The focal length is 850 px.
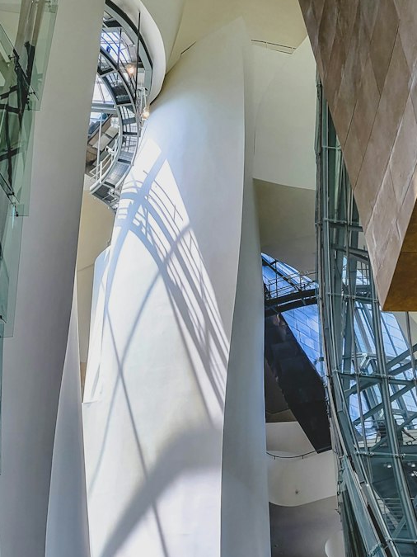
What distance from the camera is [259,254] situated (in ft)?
76.9

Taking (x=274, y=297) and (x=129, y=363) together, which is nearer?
(x=129, y=363)

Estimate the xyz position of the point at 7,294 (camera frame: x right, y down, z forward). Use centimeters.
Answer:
(-192, 15, 810)

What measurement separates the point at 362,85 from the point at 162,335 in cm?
1474

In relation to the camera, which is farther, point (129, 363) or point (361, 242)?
point (129, 363)

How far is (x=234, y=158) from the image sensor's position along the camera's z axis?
74.5ft

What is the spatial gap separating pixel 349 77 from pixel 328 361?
11802 millimetres

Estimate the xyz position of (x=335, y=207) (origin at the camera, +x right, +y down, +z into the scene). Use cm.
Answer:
(258, -141, 1761)

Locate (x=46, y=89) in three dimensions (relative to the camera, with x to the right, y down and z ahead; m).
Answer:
(-2.11, -2.44, 11.37)

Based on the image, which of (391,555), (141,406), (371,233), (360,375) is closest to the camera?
(371,233)

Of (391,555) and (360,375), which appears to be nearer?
(391,555)

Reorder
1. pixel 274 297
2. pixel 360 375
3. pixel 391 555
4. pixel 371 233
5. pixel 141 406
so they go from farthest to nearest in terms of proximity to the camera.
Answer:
pixel 274 297 → pixel 141 406 → pixel 360 375 → pixel 391 555 → pixel 371 233

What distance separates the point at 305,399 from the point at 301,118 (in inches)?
354

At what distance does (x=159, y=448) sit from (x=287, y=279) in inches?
468

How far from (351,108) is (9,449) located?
18.0 ft

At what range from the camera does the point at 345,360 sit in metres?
17.0

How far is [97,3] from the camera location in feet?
41.1

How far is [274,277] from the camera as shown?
98.7 ft

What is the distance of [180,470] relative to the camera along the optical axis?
18.7m

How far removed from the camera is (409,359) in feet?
53.2

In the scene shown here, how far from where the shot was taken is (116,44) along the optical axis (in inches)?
839

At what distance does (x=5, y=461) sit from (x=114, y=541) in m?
9.53

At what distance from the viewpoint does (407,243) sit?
5.49 metres
